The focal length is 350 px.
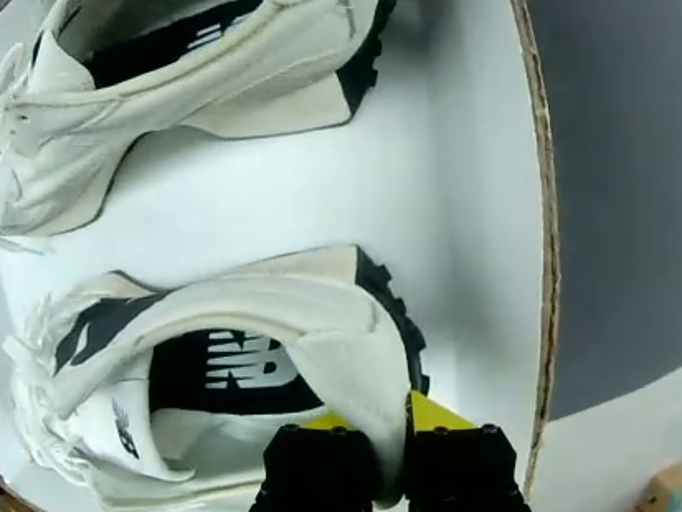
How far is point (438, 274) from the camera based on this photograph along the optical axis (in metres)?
0.18

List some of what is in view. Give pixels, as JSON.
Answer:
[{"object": "box", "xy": [474, 189]}]

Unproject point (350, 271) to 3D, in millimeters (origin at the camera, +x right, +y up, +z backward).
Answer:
(5, -7, -163)

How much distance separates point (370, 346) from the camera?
103 millimetres

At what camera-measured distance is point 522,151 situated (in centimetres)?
8.8

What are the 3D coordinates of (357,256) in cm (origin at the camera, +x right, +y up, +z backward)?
(0.8, 0.0, -17.2)

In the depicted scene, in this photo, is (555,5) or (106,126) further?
(555,5)

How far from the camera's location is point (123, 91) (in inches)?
3.38

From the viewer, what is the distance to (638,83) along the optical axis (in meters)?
0.16

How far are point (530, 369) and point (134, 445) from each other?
14.5 cm

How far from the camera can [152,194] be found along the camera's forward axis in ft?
0.60

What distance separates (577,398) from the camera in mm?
203

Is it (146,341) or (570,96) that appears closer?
(146,341)

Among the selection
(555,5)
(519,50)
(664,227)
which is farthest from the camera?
(664,227)

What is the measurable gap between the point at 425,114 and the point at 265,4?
0.366ft

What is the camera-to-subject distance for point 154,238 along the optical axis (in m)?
0.19

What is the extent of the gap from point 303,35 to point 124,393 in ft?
0.45

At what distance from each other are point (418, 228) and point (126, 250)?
0.575 ft
